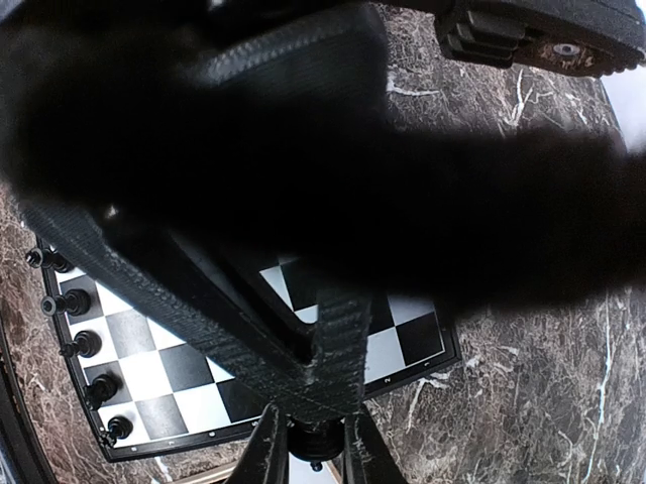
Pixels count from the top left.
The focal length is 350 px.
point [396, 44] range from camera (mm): 271
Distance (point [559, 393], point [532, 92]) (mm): 312
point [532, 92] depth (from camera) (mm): 290
